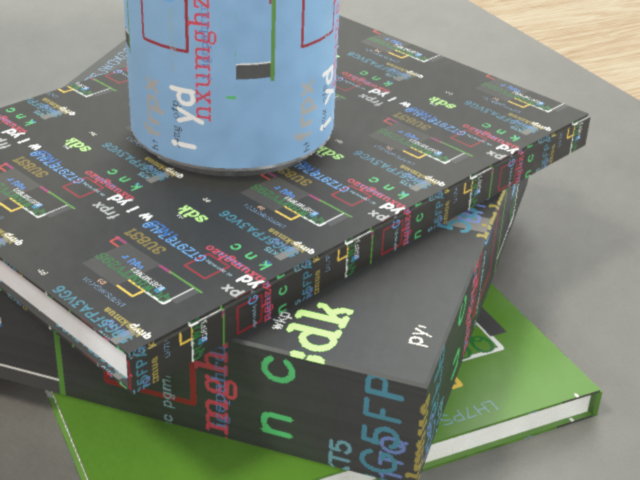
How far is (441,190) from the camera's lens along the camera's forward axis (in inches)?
13.45

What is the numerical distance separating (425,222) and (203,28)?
89 millimetres

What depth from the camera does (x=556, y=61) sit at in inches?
22.85

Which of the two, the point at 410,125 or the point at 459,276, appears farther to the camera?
the point at 410,125

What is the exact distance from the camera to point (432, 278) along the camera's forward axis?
1.058 ft

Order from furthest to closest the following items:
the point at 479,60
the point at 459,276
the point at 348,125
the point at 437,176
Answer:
the point at 479,60, the point at 348,125, the point at 437,176, the point at 459,276

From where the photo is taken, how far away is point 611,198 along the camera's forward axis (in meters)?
0.461

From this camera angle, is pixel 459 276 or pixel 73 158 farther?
pixel 73 158

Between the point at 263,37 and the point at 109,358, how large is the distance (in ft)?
0.333

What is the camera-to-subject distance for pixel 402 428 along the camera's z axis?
0.956 feet

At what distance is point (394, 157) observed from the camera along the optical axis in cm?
35.8

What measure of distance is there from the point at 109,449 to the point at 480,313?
0.132 m

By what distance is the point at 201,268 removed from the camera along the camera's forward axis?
30.1cm

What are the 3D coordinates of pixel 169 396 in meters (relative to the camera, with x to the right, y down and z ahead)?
(-0.042, 0.044, 0.313)

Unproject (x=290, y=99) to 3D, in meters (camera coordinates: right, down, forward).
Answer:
(-0.009, -0.042, 0.332)

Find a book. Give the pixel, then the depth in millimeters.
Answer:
[251, 241], 313 millimeters

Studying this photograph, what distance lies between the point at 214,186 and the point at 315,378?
76 mm

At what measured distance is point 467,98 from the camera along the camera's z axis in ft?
1.306
